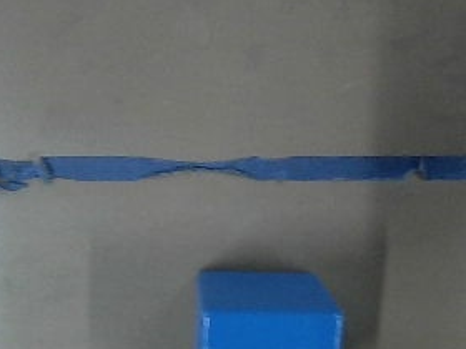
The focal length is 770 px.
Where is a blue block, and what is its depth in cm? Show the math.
Location: (267, 323)
Edge pixels: (200, 324), (342, 324)
Span in pixels = 342 - 200 = 142 px
Actual span ~ 4.9 cm
Depth = focal length * actual span / span in pixels = 770 * 4.9 / 142 = 26.6 cm
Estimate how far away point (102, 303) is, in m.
0.320
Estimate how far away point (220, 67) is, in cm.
29.7
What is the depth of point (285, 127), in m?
0.304
